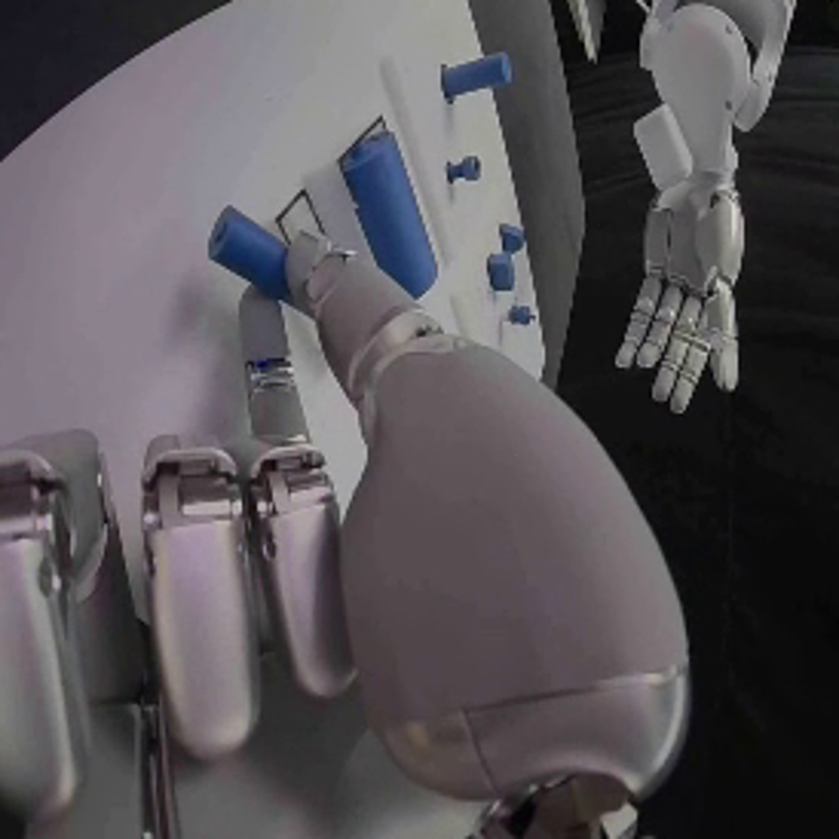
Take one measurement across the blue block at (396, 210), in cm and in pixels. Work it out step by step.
Real size ≈ 2.6 cm
Edge pixels: (362, 223), (417, 203)
Size in pixels = √((417 − 362)² + (223 − 203)²) = 59 px
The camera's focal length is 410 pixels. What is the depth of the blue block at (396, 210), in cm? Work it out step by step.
Depth = focal length × real size / size in pixels = 410 × 2.6 / 59 = 18.1 cm
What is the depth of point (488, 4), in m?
0.318
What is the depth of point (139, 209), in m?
0.118
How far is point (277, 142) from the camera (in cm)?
15.7
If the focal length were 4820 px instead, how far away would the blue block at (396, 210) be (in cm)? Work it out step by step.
Depth = focal length × real size / size in pixels = 4820 × 2.6 / 59 = 212.4 cm
